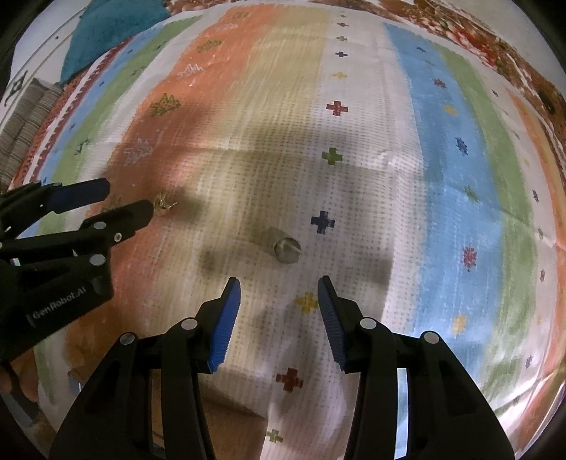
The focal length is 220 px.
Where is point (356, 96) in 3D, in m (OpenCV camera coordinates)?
(0.074, -0.134, 0.177)

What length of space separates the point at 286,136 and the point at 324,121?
0.124ft

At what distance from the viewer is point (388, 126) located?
16.6 cm

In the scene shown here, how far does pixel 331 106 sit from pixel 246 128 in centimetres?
8.1

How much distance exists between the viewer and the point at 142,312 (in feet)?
0.455

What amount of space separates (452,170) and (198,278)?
9.37 inches

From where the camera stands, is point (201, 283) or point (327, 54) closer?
point (201, 283)

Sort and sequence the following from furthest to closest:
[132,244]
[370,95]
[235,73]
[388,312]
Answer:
1. [235,73]
2. [370,95]
3. [132,244]
4. [388,312]

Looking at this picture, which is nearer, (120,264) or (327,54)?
(120,264)

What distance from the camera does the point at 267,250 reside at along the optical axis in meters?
0.148

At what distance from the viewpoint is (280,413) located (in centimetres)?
11.6

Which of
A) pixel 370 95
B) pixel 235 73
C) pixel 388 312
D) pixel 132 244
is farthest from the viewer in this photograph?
pixel 235 73

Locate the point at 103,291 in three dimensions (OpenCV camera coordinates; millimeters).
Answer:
(-69, 23, 60)

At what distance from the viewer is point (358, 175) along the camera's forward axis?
155 mm

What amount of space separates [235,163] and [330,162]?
7.5cm

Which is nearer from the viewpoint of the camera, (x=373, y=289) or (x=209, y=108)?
(x=373, y=289)

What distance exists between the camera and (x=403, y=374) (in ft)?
0.381

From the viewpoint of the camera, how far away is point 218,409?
0.119 meters

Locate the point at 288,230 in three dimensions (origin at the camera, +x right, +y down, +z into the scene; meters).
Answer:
(0.004, -0.001, 0.150)

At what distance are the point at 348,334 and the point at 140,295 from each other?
15.4 centimetres

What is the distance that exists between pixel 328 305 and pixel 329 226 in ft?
0.213

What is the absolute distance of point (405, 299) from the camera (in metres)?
0.130

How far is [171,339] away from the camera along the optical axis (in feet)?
0.214
